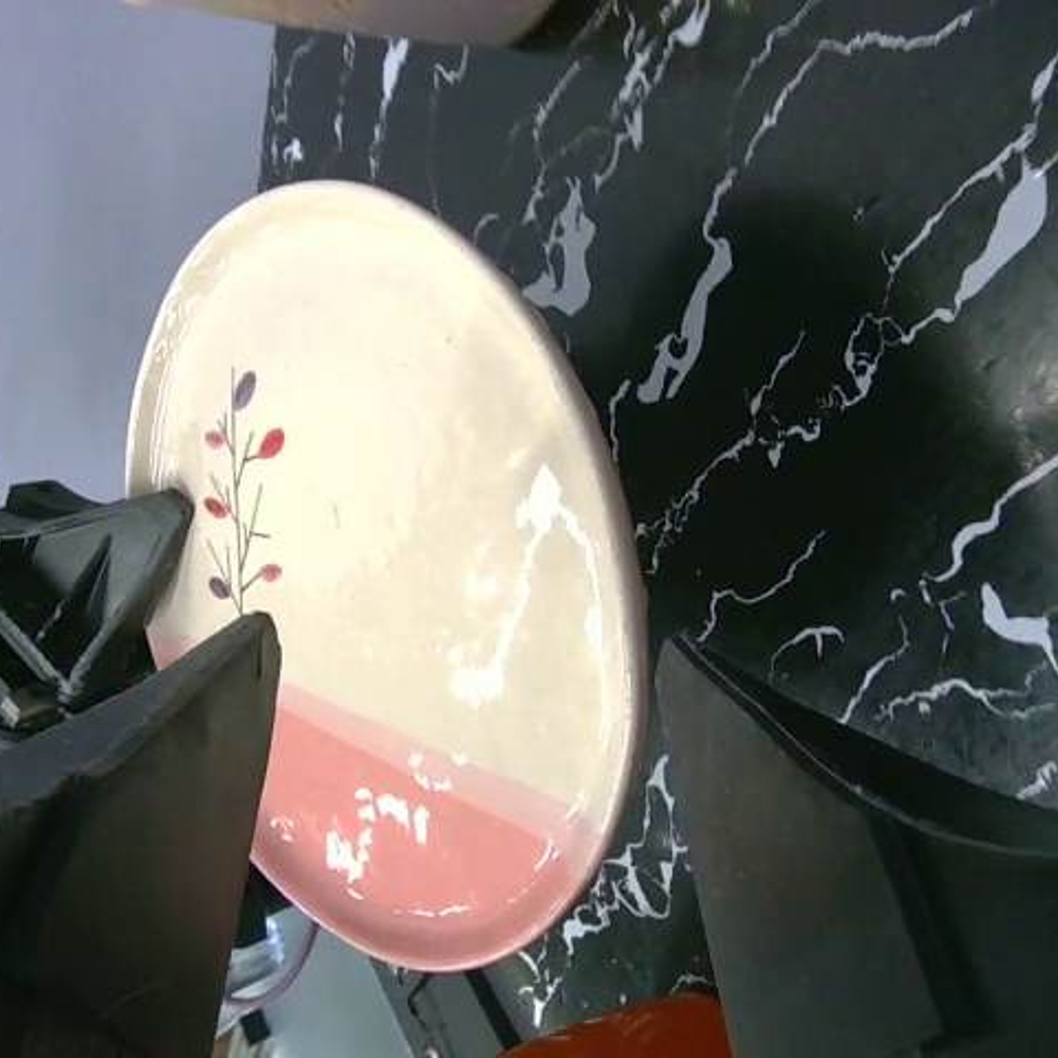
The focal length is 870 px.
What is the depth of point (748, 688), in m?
0.110
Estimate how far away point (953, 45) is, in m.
0.166
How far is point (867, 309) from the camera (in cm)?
19.1
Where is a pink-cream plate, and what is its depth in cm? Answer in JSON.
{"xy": [380, 435], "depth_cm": 21.4}
